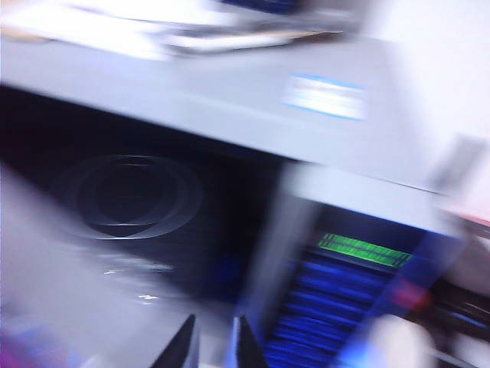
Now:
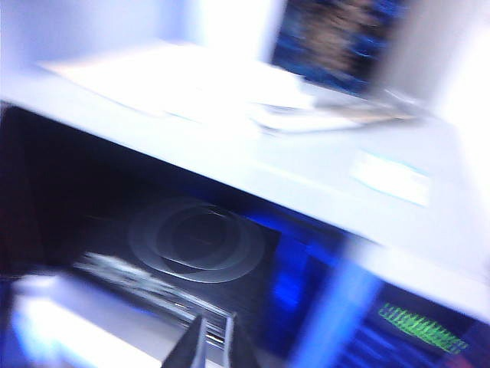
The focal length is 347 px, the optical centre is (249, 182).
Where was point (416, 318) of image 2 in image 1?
[354, 239]
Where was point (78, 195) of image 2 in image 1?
out of view
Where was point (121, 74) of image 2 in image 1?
out of view
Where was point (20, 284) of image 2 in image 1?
out of view
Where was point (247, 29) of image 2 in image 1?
out of view
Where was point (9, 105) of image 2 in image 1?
out of view
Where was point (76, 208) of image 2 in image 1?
out of view
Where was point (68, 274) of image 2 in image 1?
out of view
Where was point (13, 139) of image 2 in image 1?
out of view
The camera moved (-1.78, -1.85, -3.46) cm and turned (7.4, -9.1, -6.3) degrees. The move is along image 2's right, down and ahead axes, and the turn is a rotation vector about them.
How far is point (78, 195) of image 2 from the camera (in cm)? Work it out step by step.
In image 1: out of view, so can't triangulate
Estimated depth ≈ 47.6 cm
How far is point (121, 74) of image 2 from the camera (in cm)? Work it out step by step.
In image 1: out of view, so can't triangulate
Estimated depth ≈ 39.0 cm
